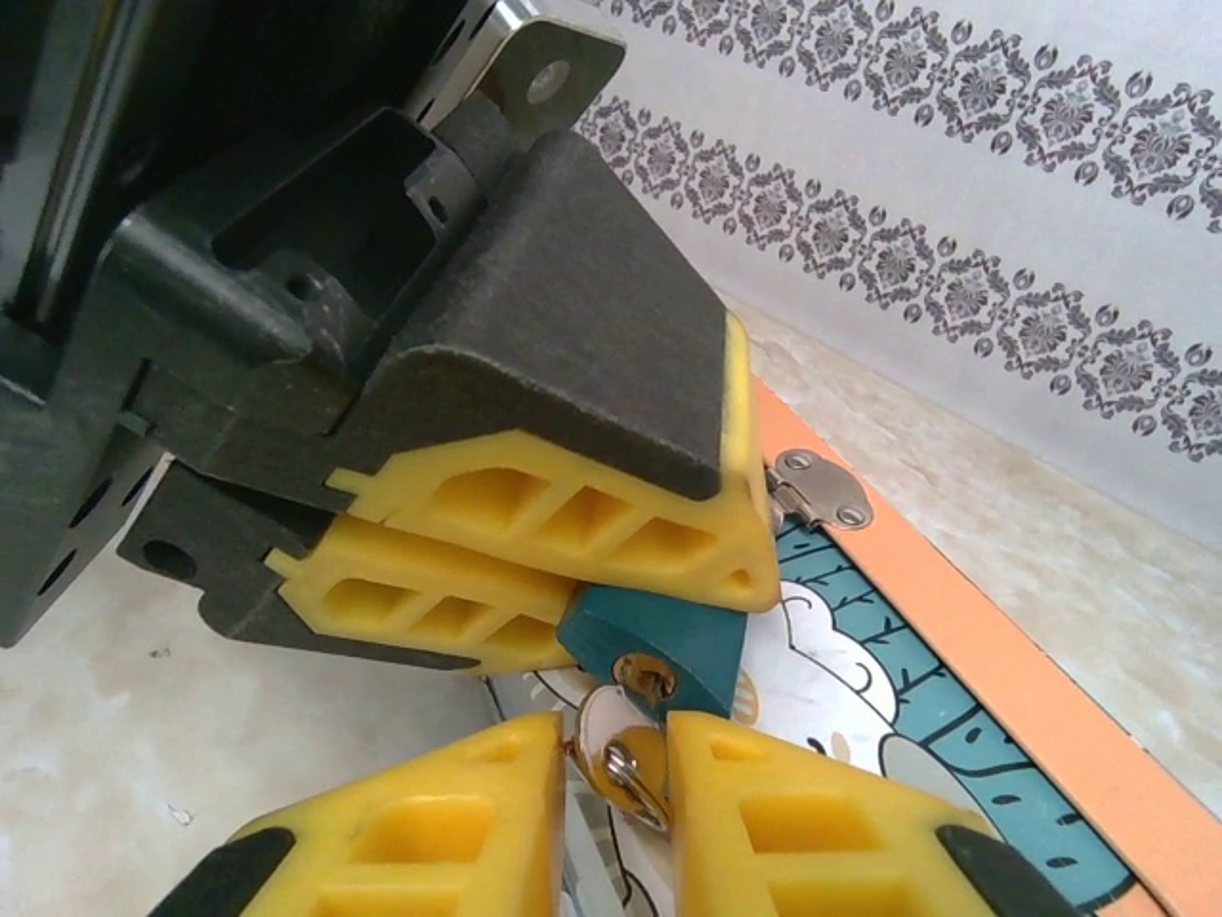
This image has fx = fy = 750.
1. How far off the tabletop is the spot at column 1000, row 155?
Relative to the tabletop, the height of the spot at column 1000, row 155 is 166 millimeters.
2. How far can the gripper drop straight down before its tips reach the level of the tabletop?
To bring its tips level with the tabletop, the hand must descend 132 millimeters.
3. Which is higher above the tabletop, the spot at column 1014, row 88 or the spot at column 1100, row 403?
The one that's higher is the spot at column 1014, row 88.
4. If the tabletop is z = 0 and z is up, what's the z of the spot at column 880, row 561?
Relative to the tabletop, the height of the spot at column 880, row 561 is 143 millimeters.
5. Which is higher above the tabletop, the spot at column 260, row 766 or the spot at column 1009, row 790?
Of the spot at column 260, row 766 and the spot at column 1009, row 790, the spot at column 1009, row 790 is higher.
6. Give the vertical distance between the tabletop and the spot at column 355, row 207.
Measured up from the tabletop, the spot at column 355, row 207 is at 184 millimeters.
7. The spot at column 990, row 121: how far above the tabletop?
Relative to the tabletop, the height of the spot at column 990, row 121 is 184 millimeters.
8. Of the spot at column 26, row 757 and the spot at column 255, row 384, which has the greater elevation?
The one that's higher is the spot at column 255, row 384.
